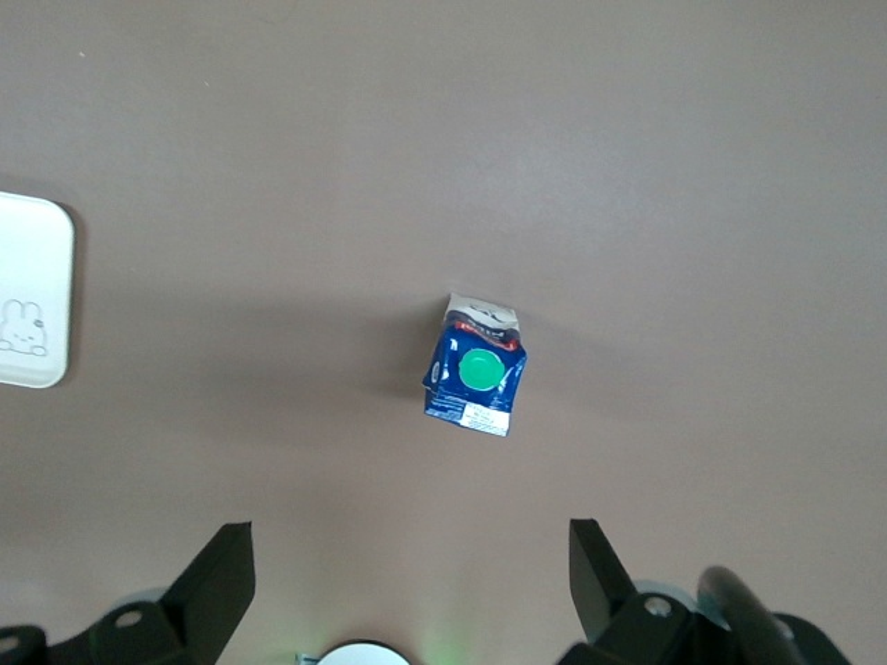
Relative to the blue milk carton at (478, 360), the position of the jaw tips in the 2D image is lower.
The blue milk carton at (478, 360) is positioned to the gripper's right.
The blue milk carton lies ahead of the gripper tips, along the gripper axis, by 25.9 cm.
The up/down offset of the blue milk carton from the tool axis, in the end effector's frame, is 0.9 cm up.
